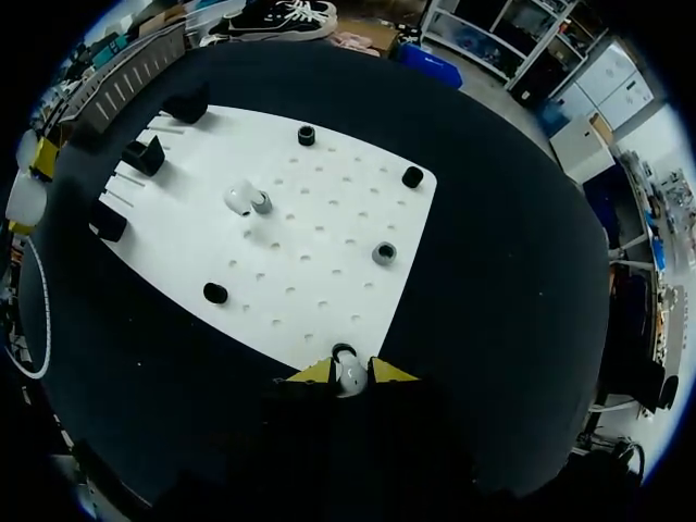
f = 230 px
* **Distance (the spot at (326, 232), the spot at (405, 108)) (cm):** 15.7
* **nearest pick (the spot at (417, 179), the spot at (401, 101)):** spot at (417, 179)
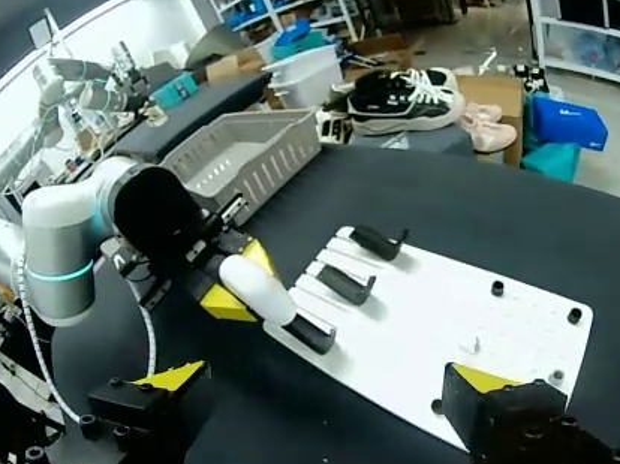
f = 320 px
* **Distance (the case seen at (256, 289), the spot at (556, 190)) (cm):** 37.1
* **nearest pick (the spot at (129, 361), the case seen at (256, 289)):** case seen at (256, 289)
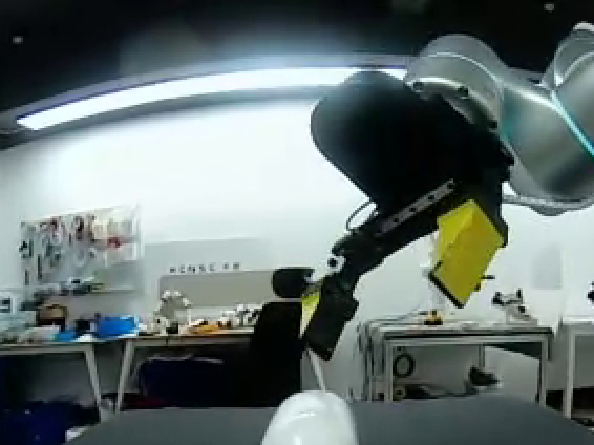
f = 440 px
* **Distance (the spot at (571, 330), the spot at (534, 28)) (cm):** 230.5
* **nearest pick (the spot at (158, 404), the spot at (336, 49)):** spot at (158, 404)
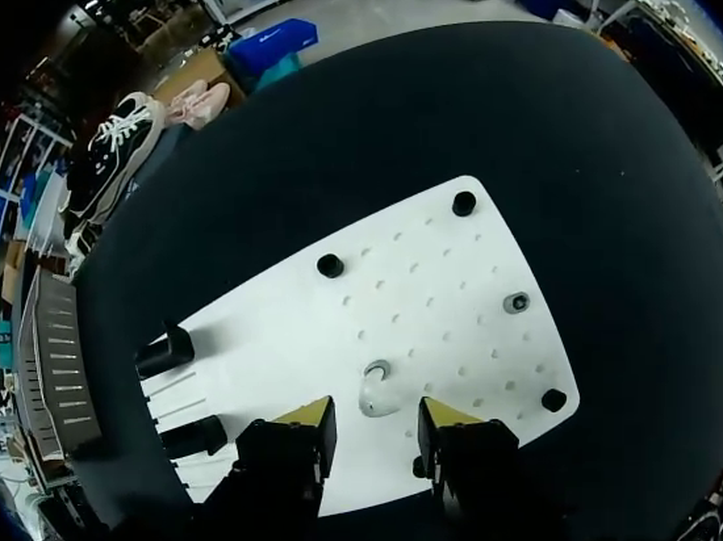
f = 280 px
* **Distance (the board seen at (426, 281), the spot at (275, 147)) (cm):** 15.1
* **nearest pick (the spot at (559, 327), the spot at (500, 158)):** spot at (559, 327)
